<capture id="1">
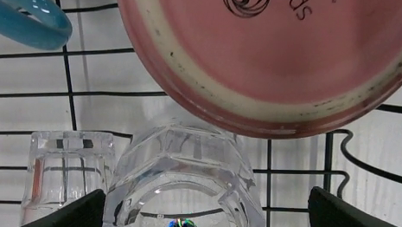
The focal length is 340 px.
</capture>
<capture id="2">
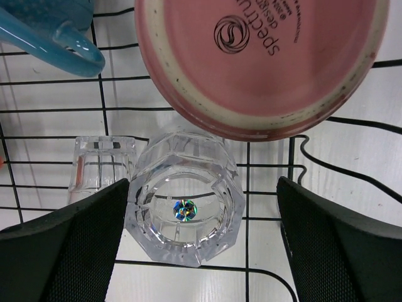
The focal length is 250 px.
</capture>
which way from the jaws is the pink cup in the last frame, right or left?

right

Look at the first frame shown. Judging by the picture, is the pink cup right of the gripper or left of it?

right

